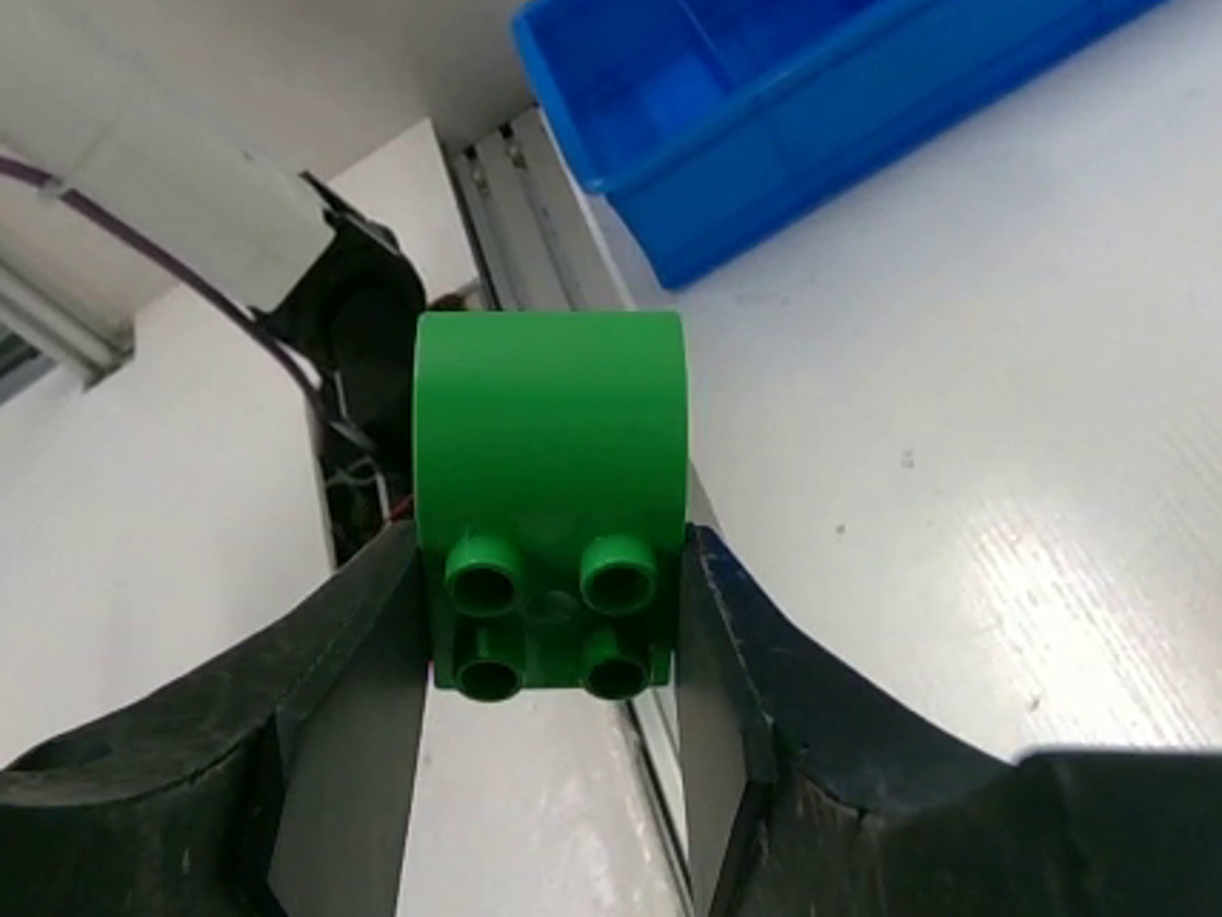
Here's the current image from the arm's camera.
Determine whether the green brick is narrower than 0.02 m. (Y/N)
N
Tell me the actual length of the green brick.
0.047 m
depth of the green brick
0.128 m
